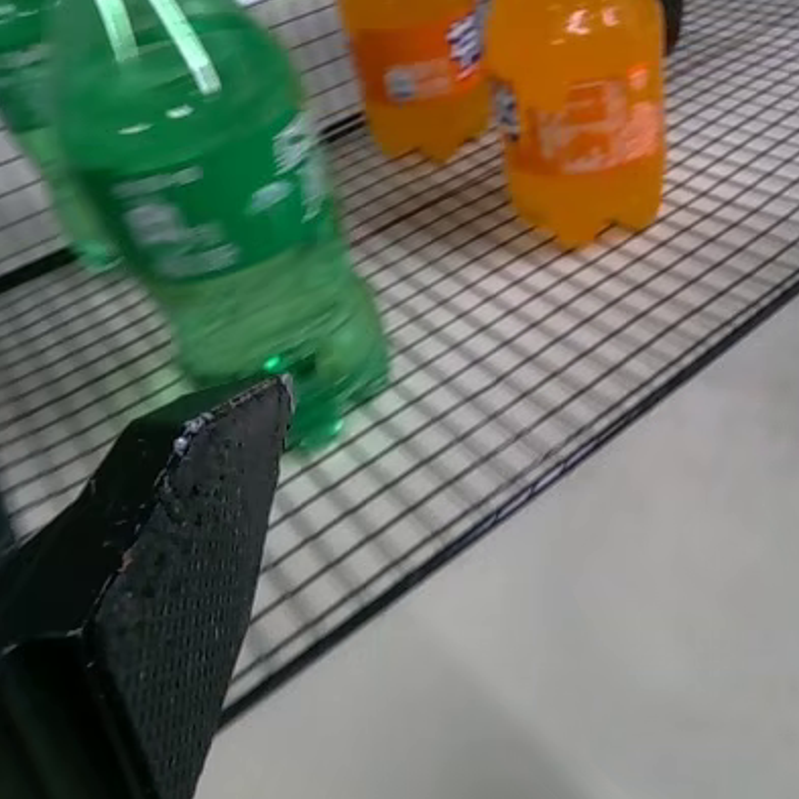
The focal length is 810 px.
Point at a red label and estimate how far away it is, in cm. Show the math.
Position in the image: (417, 64)
Edge pixels: (413, 26), (425, 101)
Apparent span = sqrt((425 - 413)^2 + (101 - 26)^2) = 76 px
Real span ≈ 3.2 cm
Distance from the camera = focal length * real span / apparent span = 810 * 3.2 / 76 = 34.1 cm
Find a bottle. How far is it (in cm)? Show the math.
Position in the image: (186, 129)
Edge pixels: (84, 190), (296, 73)
Apparent span = sqrt((296 - 84)^2 + (190 - 73)^2) = 242 px
Real span ≈ 5.6 cm
Distance from the camera = focal length * real span / apparent span = 810 * 5.6 / 242 = 18.7 cm
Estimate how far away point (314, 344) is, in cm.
22.2
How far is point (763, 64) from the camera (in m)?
0.41
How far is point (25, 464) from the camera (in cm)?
26.8
